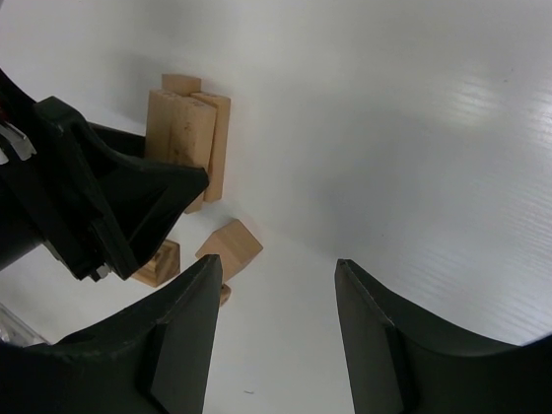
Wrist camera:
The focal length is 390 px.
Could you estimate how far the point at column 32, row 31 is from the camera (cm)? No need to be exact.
Around 36 cm.
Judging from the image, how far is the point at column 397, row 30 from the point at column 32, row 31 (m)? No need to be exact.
Somewhere around 0.33 m.
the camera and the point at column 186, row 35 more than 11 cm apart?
yes
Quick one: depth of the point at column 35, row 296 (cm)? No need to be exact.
I'd say 49 cm.
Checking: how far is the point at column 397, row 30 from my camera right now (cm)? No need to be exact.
That's 21 cm.
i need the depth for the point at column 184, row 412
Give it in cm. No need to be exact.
The point at column 184, row 412 sits about 9 cm away.
